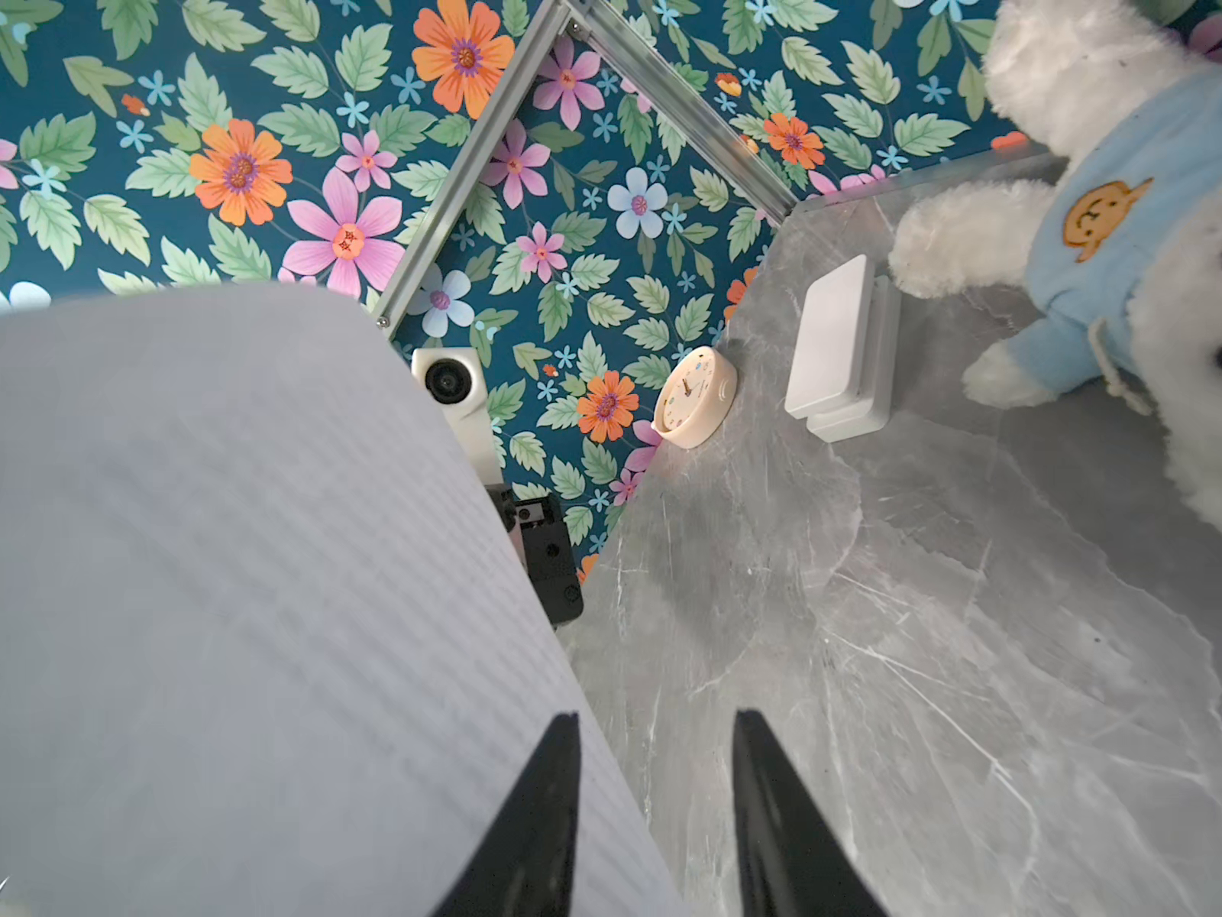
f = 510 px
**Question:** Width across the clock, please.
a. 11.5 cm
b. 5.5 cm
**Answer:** a

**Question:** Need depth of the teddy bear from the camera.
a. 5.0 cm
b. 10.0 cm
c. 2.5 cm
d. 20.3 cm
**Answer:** d

